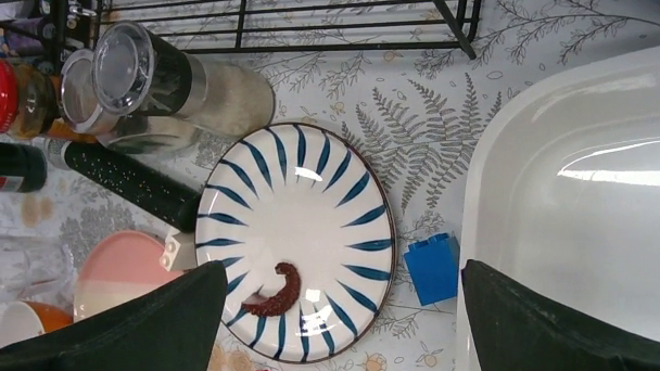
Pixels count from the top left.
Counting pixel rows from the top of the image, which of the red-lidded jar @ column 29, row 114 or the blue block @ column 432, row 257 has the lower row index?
the red-lidded jar

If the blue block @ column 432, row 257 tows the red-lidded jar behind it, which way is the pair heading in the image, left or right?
right

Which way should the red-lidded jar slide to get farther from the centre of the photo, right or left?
left

